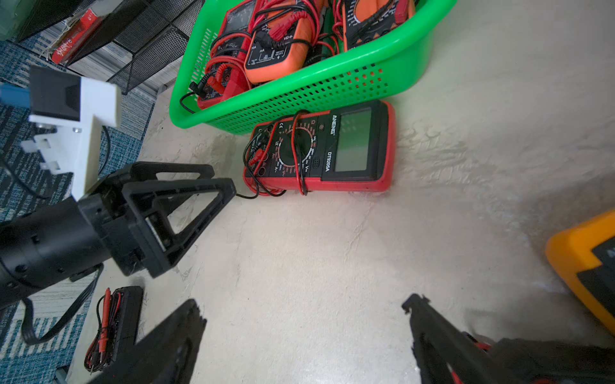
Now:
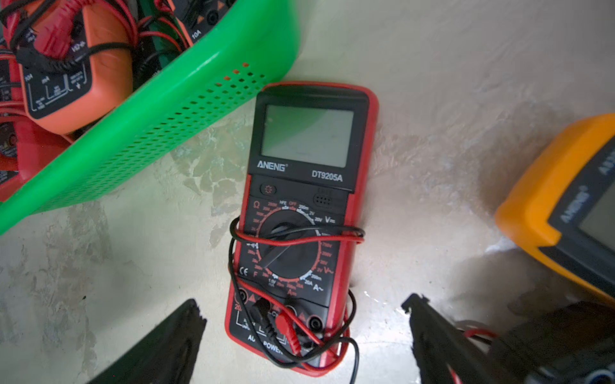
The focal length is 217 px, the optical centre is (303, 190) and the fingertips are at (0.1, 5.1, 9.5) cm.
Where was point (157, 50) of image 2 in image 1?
[322, 53]
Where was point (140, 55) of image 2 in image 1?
[310, 54]
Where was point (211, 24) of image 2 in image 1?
[365, 42]
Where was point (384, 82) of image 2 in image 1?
[481, 117]
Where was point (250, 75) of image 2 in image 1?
[378, 80]
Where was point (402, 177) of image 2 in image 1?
[470, 194]
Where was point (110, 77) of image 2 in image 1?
[295, 58]
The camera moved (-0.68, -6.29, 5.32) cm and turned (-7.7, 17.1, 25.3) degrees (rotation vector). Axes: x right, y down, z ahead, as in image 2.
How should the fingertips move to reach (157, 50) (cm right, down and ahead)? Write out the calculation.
Match in image 1: (322, 53)
Lens distortion: small, but non-square pixels can throw off triangulation
Estimated depth: about 18.2 cm
Right of the camera: about -12.3 cm
Down from the camera: about -11.0 cm
Offset = (right, down, depth) - fingertips = (-12.3, -11.0, 18.2) - (0.1, 5.1, 9.5) = (-12.4, -16.1, 8.7) cm
Between the fingers? no
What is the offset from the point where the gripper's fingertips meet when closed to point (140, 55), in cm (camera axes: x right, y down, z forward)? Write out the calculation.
Match in image 1: (310, 54)
Lens distortion: small, but non-square pixels can throw off triangulation
Estimated depth: about 18.3 cm
Right of the camera: about -13.8 cm
Down from the camera: about -10.7 cm
Offset = (right, down, depth) - fingertips = (-13.8, -10.7, 18.3) - (0.1, 5.1, 9.5) = (-13.9, -15.8, 8.8) cm
Between the fingers? no
